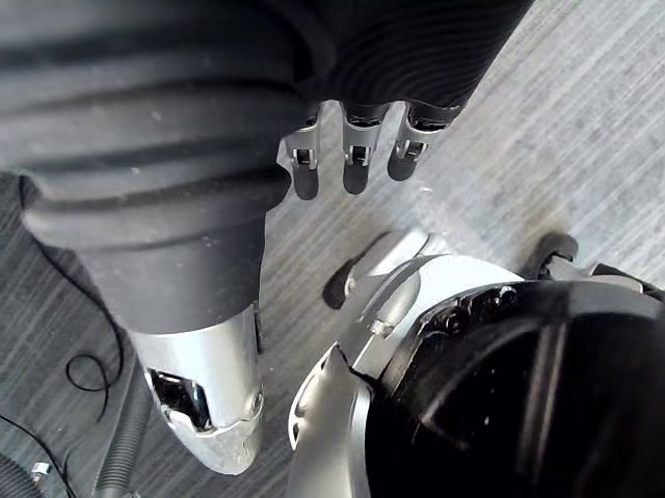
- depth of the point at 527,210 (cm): 54
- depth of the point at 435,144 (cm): 55
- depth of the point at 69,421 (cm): 68
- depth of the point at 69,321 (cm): 66
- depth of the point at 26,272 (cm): 66
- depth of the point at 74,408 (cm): 68
